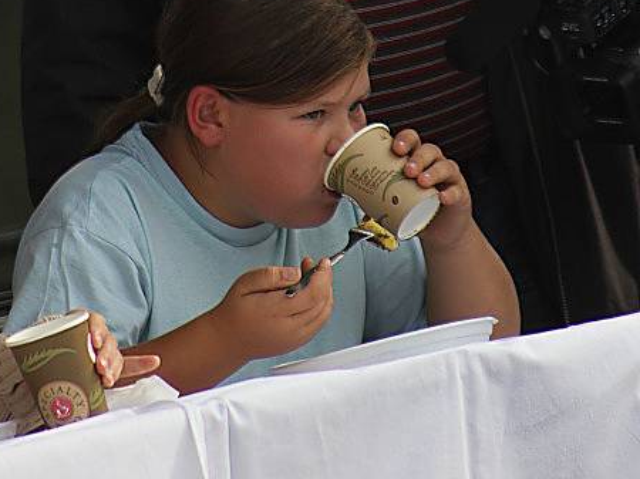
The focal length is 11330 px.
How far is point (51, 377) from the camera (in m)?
10.548
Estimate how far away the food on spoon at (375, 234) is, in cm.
1089.9
